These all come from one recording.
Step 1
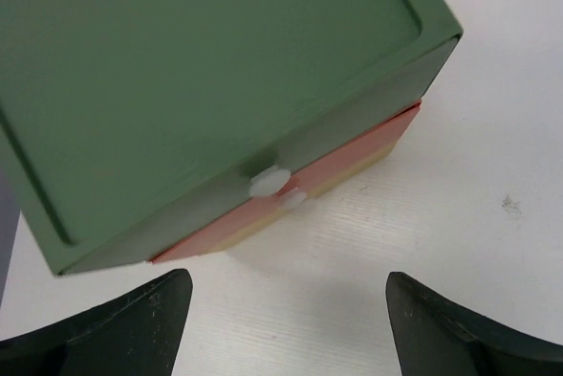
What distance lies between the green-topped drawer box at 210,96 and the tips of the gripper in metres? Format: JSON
{"answer_m": 0.077}
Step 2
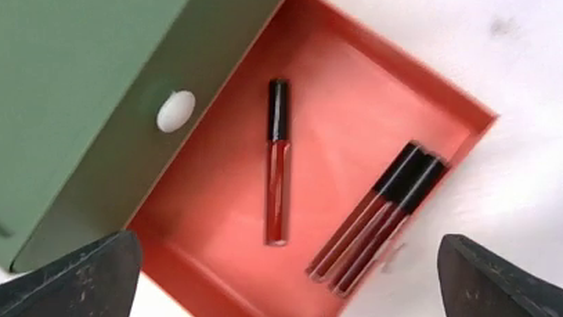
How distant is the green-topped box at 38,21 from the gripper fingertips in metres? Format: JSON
{"answer_m": 0.160}
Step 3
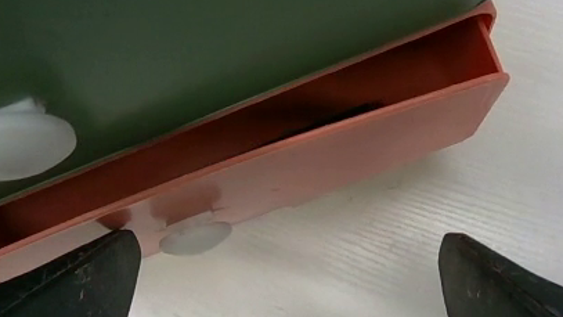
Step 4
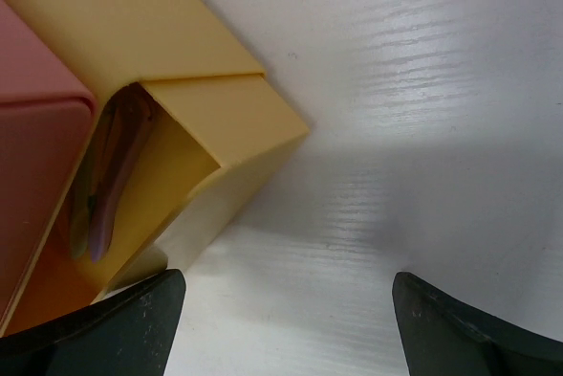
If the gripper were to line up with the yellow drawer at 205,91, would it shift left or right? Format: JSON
{"answer": "left"}
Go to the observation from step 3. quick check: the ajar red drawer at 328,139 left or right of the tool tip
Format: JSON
{"answer": "right"}
